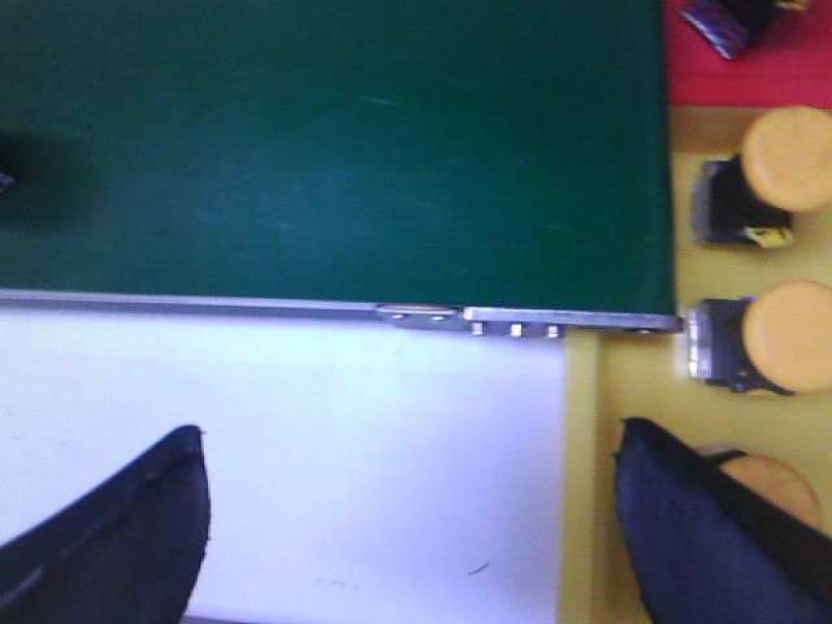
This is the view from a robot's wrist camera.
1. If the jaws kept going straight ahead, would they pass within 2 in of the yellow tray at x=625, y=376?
no
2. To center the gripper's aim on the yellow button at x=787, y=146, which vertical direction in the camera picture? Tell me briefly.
Looks like up.
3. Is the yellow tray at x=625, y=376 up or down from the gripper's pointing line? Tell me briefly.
It's down.
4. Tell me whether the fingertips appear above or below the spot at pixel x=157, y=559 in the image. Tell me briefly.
In the image, the fingertips are above the spot at pixel x=157, y=559.
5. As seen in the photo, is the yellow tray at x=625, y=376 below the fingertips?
No.
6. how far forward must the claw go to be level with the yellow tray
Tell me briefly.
Around 6.6 in forward.
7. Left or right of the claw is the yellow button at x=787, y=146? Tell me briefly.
Right, as far as I can tell.
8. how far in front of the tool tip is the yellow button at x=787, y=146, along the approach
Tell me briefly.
5.4 in or so.
